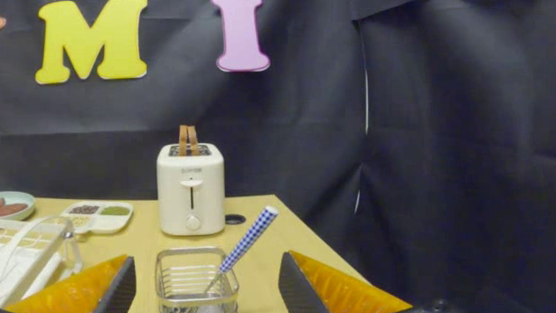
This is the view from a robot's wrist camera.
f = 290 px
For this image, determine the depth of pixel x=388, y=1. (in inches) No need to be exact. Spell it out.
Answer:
thirty inches
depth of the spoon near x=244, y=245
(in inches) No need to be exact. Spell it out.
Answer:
ten inches
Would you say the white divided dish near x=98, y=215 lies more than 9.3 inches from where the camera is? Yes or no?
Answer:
yes
